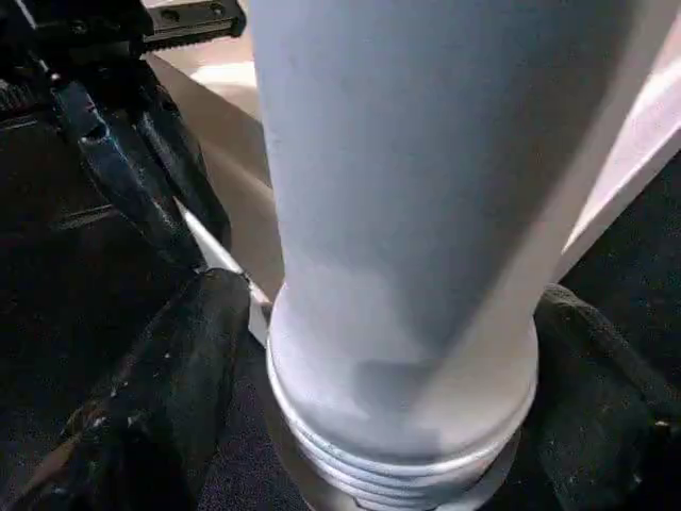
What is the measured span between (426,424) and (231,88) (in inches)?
9.53

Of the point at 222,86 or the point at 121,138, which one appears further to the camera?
the point at 222,86

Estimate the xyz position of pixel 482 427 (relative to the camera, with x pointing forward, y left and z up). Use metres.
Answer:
(0.073, -0.025, -0.030)

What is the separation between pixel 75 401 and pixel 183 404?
0.386ft

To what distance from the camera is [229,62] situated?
0.267 meters

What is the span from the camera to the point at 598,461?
0.221 feet

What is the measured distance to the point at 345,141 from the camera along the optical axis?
44 mm

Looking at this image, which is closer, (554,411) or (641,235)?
(554,411)

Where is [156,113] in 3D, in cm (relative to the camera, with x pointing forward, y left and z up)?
(15.9, 7.0, 5.5)

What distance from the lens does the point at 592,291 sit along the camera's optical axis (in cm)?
18.5

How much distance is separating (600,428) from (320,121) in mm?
64

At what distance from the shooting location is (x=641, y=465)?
0.059 meters

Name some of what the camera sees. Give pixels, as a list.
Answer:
- leg [395, 225]

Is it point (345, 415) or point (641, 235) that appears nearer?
point (345, 415)

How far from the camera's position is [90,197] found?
22.5 centimetres

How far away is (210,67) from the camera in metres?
0.265

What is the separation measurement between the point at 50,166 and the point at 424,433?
0.260 m

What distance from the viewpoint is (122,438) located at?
5.2 cm
